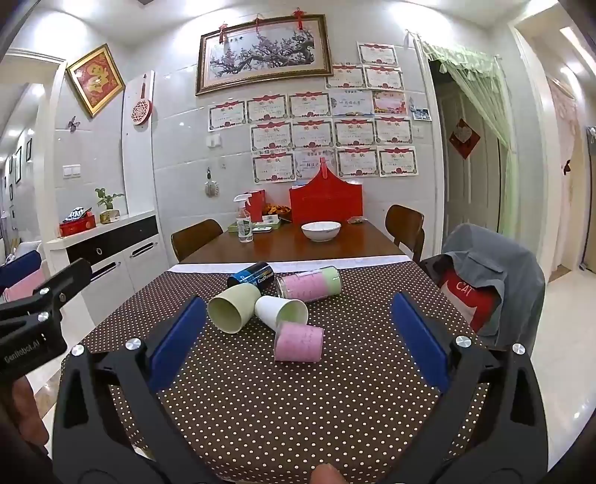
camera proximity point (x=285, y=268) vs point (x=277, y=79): Point (x=285, y=268)
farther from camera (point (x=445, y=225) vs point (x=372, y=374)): Point (x=445, y=225)
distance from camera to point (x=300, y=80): 1.31 m
